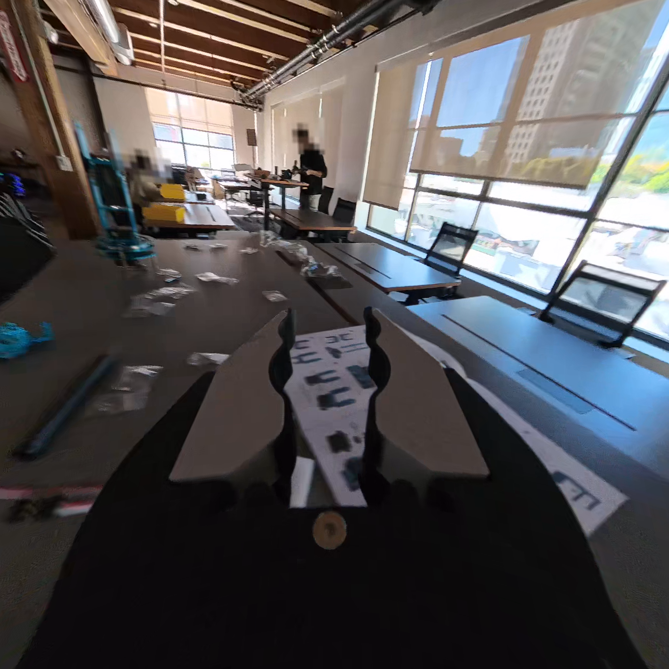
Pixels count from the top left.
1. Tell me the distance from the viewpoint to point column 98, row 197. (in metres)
0.594 metres.
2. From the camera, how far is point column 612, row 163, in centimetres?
246.3 centimetres.
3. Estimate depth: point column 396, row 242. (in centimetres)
497.6 centimetres.
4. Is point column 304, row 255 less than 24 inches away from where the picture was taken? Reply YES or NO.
NO.
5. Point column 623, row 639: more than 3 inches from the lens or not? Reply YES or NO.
NO.
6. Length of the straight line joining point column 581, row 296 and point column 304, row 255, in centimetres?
198.0 centimetres.
